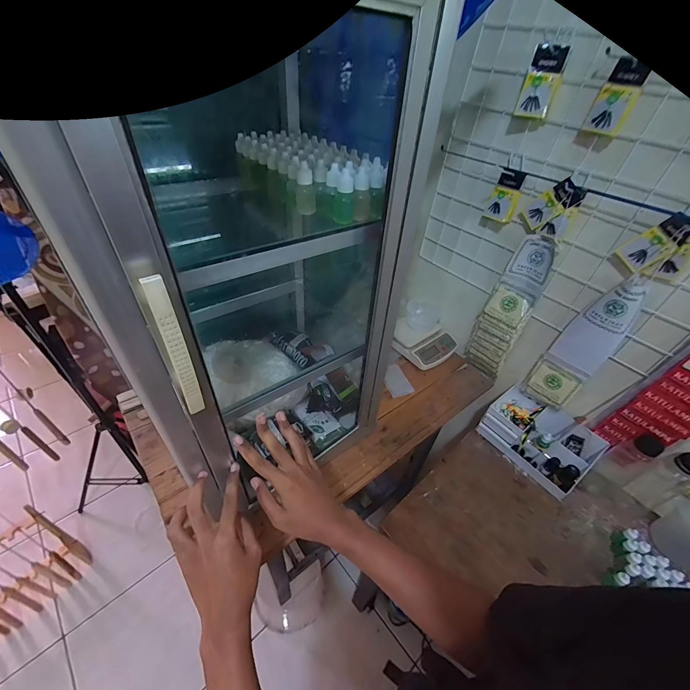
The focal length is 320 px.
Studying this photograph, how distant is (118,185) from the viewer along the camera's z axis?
0.194 meters

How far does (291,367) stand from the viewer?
24.94 inches

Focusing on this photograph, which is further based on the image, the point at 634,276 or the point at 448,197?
the point at 448,197

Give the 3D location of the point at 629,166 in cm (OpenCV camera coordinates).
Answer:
(46.8, -29.4, 53.0)

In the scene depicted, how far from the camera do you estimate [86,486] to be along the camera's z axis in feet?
3.889

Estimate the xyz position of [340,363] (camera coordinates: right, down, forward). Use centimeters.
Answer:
(-0.7, 2.9, 51.6)

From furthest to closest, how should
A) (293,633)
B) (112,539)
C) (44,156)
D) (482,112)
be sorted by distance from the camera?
1. (112,539)
2. (293,633)
3. (482,112)
4. (44,156)

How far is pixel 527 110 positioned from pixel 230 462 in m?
0.755

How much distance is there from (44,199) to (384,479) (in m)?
1.185

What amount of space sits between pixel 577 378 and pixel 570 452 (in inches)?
7.17

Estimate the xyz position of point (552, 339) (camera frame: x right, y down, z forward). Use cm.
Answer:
(46.2, -1.1, 71.7)

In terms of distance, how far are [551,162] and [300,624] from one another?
145.5cm

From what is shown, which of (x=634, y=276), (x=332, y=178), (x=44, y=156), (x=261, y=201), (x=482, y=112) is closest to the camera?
(x=44, y=156)

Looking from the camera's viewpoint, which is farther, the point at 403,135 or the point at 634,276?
the point at 634,276

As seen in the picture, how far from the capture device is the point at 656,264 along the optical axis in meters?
0.527

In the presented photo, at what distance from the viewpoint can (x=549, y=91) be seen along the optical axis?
21.12 inches

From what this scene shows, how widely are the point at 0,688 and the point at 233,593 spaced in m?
1.250

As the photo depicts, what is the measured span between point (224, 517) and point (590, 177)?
0.769 meters

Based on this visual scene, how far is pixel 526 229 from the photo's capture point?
661mm

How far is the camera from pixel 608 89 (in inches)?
19.47

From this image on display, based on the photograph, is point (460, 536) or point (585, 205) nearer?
point (585, 205)

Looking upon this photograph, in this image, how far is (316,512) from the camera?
397 mm

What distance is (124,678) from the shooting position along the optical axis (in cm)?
98.3
